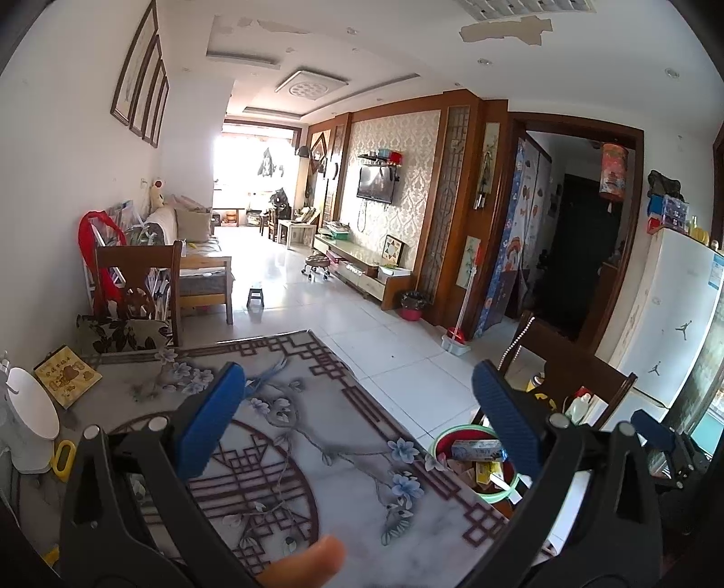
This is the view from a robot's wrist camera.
(1) Which of these is closer to the viewer: pixel [211, 393] or pixel [241, 198]?
Solution: pixel [211, 393]
(2) What's the range from the camera to pixel [226, 173]? Give it in feet. Leave out the unit.
Solution: 16.0
(3) Please identify which of pixel [452, 104] and pixel [242, 470] is nearest the camera.
Solution: pixel [242, 470]
